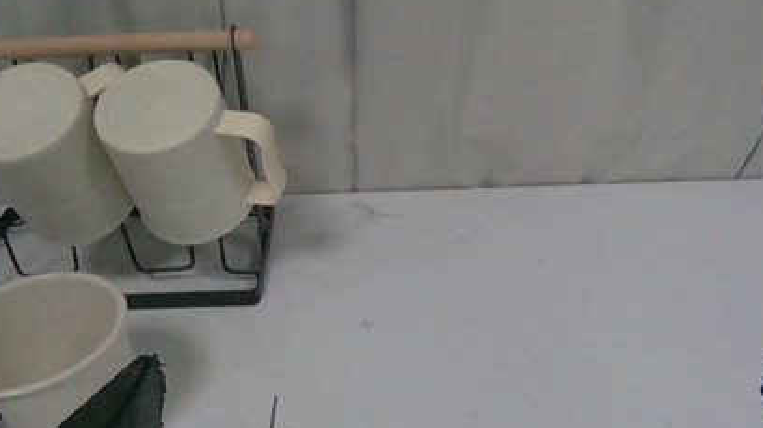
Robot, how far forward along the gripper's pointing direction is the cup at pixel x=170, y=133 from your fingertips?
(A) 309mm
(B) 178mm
(A)
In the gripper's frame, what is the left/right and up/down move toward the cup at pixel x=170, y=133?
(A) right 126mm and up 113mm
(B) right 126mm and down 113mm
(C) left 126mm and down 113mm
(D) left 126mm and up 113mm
(C)
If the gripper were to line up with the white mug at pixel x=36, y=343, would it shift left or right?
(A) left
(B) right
(A)
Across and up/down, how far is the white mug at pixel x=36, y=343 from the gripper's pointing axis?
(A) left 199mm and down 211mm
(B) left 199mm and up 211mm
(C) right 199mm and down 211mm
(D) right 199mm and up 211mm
(A)
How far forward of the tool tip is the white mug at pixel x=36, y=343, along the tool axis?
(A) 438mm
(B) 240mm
(B)
